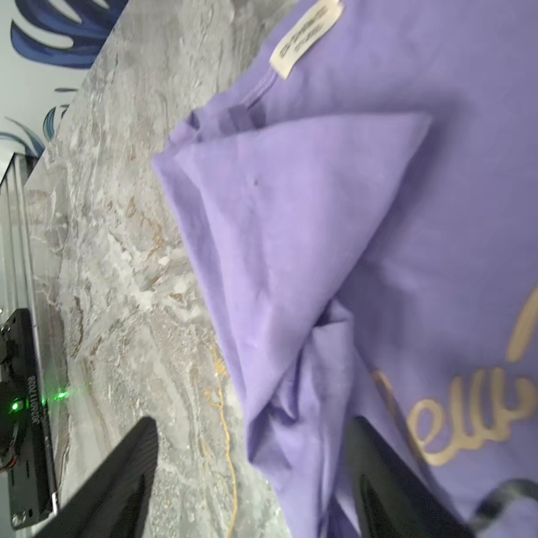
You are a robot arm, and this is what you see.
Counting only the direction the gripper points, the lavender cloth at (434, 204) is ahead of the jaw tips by 2.0 in.
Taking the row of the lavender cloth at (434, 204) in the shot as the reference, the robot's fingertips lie below it.
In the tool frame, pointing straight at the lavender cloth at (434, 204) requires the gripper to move up.
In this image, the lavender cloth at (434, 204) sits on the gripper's right.
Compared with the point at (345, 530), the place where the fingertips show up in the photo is higher.
